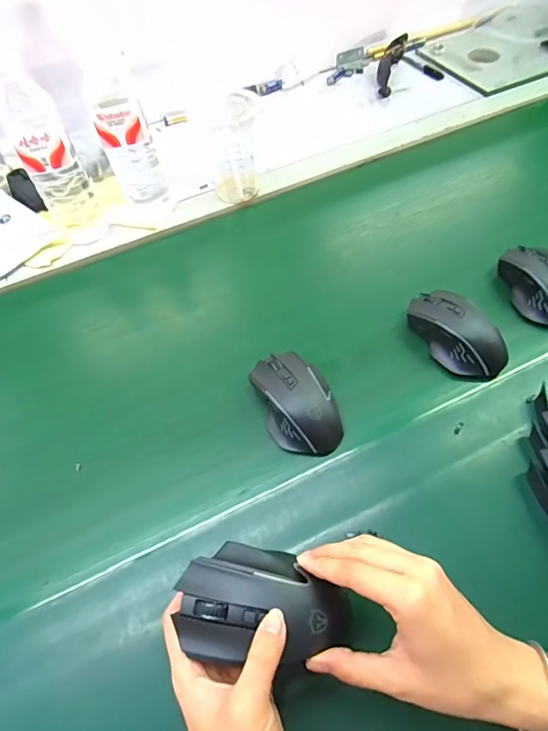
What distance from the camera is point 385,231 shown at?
0.589 meters

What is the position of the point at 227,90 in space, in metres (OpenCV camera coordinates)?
(-0.083, -0.494, 0.778)

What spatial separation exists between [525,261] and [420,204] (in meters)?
0.181

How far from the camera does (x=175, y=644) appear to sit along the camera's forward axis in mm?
283

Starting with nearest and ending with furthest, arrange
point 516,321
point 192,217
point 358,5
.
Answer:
point 516,321, point 192,217, point 358,5

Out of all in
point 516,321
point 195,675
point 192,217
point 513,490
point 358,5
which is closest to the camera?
point 195,675

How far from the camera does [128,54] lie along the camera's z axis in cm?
68.7

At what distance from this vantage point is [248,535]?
1.256 feet

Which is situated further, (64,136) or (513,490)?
(64,136)

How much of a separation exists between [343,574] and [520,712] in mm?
118

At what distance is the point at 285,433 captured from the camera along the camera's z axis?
1.396 ft

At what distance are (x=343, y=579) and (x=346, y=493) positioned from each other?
12.3cm

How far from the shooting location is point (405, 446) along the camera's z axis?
1.369 feet

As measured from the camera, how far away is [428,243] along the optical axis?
24.03 inches

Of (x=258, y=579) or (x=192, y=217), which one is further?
(x=192, y=217)

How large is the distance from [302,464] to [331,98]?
27.48 inches

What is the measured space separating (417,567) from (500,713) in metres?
0.086

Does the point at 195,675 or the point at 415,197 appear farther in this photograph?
the point at 415,197

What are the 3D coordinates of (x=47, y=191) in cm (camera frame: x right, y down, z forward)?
(-28.7, -22.0, 54.8)

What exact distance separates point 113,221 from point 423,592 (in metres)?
0.596

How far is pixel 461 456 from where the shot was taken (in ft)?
1.324

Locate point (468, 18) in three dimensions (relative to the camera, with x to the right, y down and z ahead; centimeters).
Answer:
(39.6, -70.8, 88.4)

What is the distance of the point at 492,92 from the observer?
0.748 m
